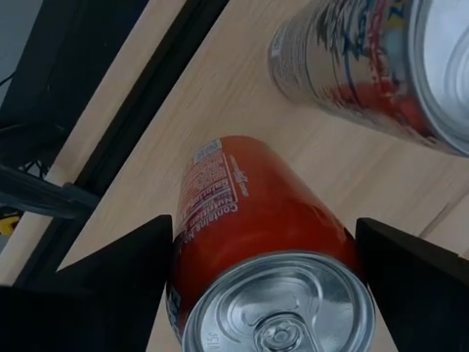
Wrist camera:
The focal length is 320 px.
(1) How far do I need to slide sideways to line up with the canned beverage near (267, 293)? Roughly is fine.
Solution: 4 millimetres to the left
